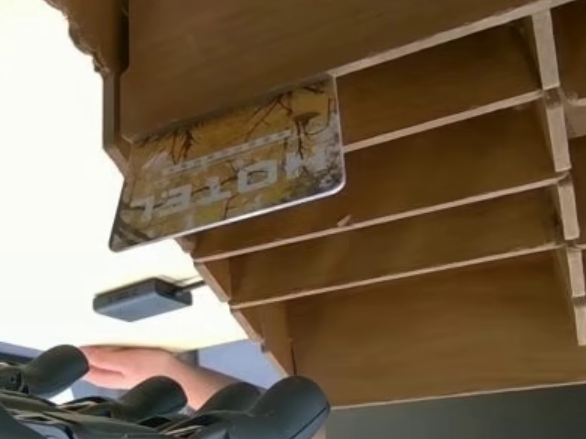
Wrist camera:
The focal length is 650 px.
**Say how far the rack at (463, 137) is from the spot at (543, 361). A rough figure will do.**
0.09 m

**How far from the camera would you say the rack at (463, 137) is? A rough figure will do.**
0.19 m

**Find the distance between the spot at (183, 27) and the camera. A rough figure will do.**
0.17 m

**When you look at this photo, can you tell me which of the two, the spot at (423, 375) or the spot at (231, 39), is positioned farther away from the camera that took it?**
the spot at (423, 375)

